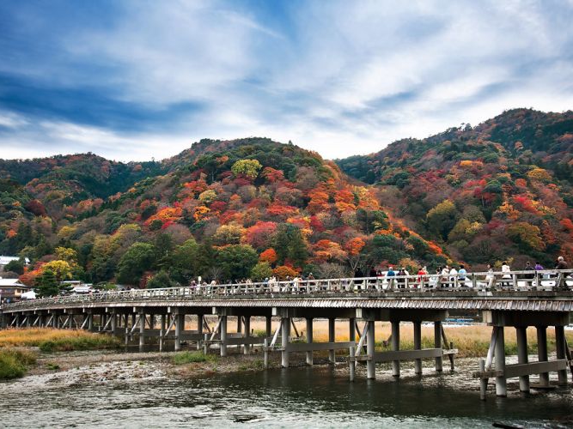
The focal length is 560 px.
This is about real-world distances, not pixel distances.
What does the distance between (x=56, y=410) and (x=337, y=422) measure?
1012 cm

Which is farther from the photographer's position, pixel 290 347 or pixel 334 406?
pixel 290 347

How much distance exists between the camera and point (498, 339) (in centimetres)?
2014

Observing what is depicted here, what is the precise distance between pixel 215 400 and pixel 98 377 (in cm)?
897

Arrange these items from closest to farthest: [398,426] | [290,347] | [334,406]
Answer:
[398,426] < [334,406] < [290,347]

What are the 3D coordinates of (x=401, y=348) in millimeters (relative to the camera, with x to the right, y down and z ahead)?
(7645, 8944, 37190)

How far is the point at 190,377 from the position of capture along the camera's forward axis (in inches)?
1126

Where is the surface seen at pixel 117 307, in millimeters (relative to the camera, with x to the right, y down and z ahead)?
(-16201, 8934, 53116)

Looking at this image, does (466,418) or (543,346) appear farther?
(543,346)

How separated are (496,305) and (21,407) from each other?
58.1 feet

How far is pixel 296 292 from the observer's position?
101 feet

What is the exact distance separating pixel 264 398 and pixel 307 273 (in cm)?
5498

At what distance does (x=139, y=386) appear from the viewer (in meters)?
25.4

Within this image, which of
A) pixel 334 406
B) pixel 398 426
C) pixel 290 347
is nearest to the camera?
pixel 398 426

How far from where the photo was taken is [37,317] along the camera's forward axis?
7471 cm

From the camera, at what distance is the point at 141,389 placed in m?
24.7

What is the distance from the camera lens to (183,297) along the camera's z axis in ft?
137

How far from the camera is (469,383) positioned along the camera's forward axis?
25606mm

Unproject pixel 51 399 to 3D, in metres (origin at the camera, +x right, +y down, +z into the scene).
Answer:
(-9.38, 7.41, 22.15)

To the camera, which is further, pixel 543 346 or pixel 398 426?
pixel 543 346

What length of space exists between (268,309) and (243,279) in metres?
42.4

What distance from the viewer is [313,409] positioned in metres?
20.3

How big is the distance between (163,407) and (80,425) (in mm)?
3675
